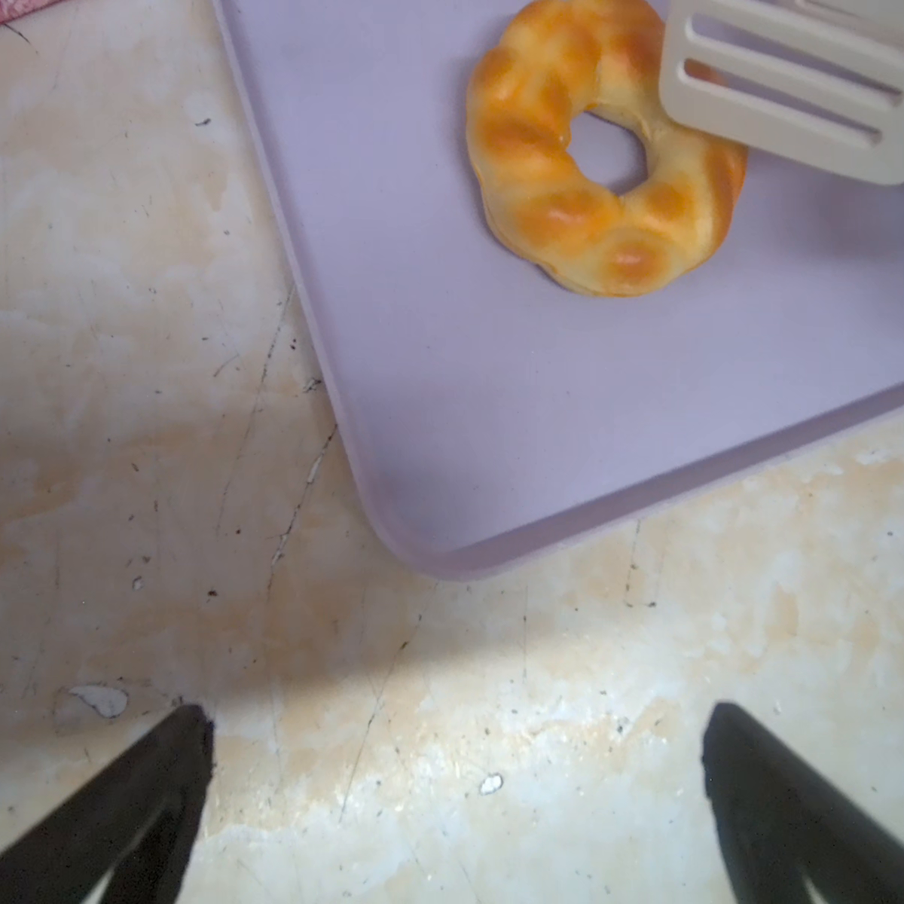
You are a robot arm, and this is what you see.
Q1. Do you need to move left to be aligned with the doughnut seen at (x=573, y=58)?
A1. No

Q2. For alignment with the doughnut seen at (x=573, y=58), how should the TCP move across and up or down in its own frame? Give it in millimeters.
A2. Right: 43 mm / up: 121 mm

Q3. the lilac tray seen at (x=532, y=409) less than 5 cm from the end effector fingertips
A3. No

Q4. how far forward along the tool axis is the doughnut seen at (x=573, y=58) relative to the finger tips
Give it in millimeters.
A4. 151 mm

